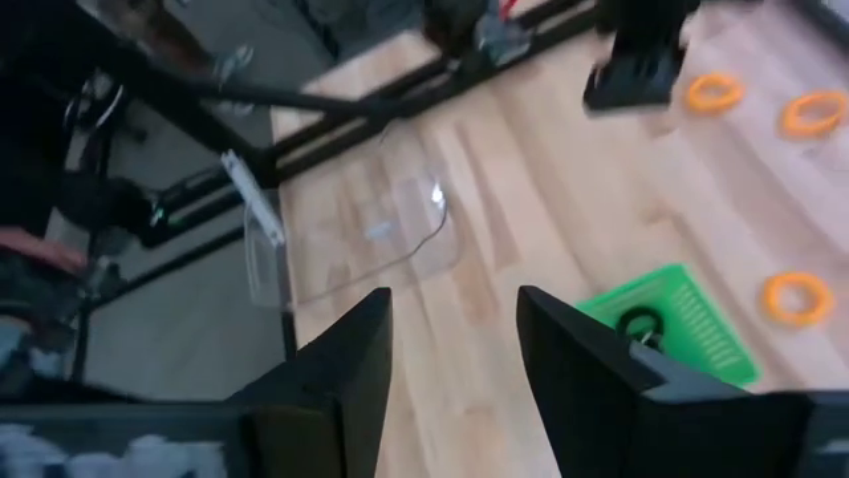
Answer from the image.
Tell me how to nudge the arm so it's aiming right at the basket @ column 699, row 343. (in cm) 24.5cm right and 17.5cm down
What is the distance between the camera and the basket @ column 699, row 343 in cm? 39.5cm
